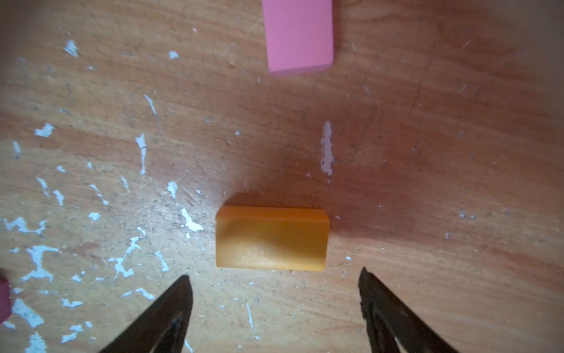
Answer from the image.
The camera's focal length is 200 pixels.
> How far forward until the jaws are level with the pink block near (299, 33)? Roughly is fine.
0.04m
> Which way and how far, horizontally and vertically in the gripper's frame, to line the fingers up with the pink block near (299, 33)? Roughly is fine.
0.01m to the right / 0.10m up
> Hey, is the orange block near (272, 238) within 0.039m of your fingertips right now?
yes
